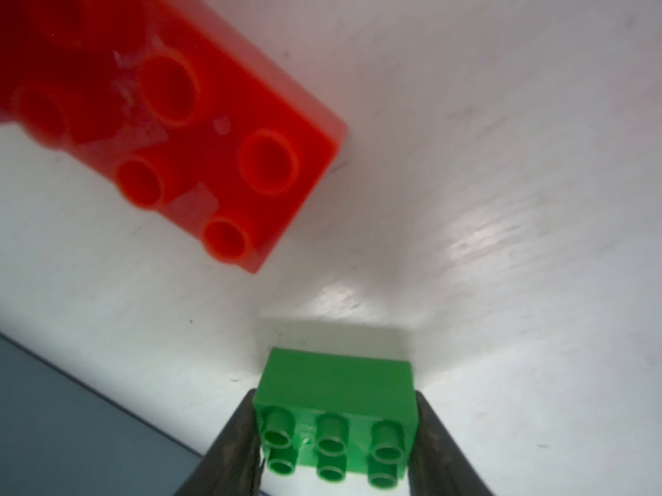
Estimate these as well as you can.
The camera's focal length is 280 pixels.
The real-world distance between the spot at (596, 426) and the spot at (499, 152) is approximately 10 cm.
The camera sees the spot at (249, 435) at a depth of 7 cm.
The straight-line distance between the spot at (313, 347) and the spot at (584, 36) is 10 cm.
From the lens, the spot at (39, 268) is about 9 cm away.
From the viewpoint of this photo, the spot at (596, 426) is 10 cm away.
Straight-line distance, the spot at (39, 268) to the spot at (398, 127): 12 cm.
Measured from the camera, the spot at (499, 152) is 6 cm away.
